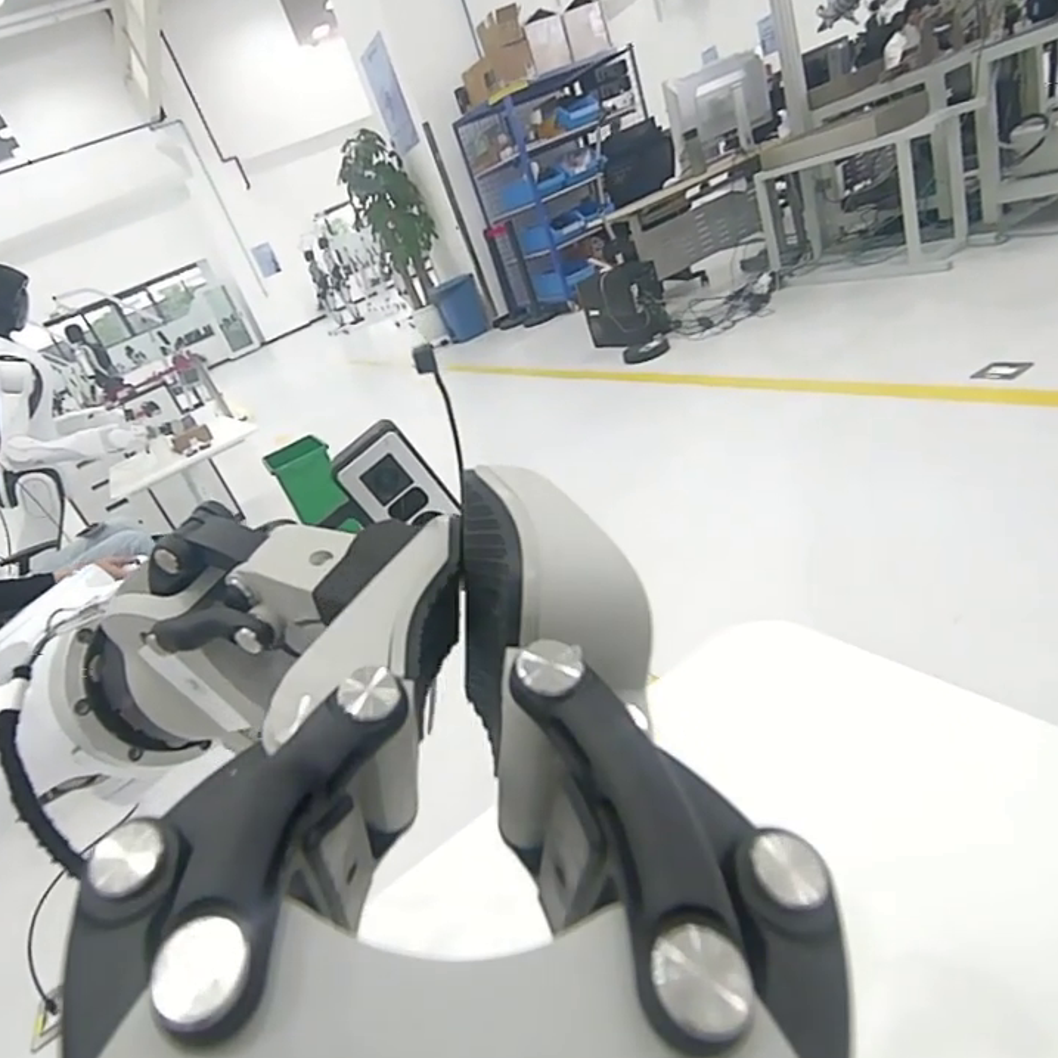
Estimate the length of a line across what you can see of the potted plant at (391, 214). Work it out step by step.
Physical size: about 127.1 cm
Endpoints: (349, 141), (431, 281)
Size in the image = sqrt((431 - 349)^2 + (281 - 141)^2) = 162 px
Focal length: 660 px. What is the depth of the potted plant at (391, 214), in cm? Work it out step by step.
Depth = focal length * physical size / size in the image = 660 * 127.1 / 162 = 517.8 cm
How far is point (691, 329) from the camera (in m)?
3.661
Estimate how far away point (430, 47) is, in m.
4.621
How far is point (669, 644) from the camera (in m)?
1.580
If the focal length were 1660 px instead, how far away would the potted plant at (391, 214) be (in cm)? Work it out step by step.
Depth = focal length * physical size / size in the image = 1660 * 127.1 / 162 = 1302.4 cm
